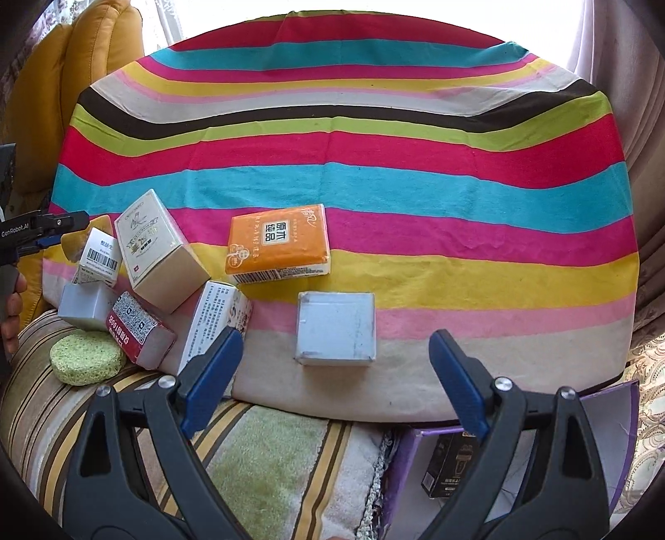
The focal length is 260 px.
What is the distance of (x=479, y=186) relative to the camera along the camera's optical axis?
0.236 meters

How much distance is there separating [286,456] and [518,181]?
34.6cm

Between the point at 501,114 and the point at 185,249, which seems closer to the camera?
the point at 185,249

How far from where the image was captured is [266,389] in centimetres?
14.9

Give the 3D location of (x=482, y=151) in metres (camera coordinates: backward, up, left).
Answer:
(-0.270, 0.137, -0.188)

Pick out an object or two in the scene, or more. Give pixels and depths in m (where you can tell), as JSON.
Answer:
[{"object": "striped cloth", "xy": [457, 200], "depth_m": 0.226}, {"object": "plain grey-white box", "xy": [336, 328], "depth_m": 0.136}, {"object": "purple bin", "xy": [615, 399]}, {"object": "black box", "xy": [449, 470]}, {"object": "orange tissue pack", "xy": [279, 243], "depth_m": 0.172}]

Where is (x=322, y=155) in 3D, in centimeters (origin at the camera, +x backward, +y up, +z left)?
(-26.5, 11.2, 1.5)

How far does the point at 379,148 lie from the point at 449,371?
250 mm

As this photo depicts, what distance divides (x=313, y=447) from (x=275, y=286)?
0.116 metres

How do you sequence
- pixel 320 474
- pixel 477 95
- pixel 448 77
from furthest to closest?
pixel 448 77 > pixel 477 95 > pixel 320 474

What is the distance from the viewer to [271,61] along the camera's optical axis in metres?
0.405

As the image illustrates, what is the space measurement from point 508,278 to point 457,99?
323mm

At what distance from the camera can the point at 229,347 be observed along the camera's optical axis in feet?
0.315

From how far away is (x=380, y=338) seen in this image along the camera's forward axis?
16.4 centimetres

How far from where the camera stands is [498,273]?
18.4cm

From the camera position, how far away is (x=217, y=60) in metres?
0.394

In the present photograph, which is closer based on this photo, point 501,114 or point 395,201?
point 395,201

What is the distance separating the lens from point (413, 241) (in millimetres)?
203
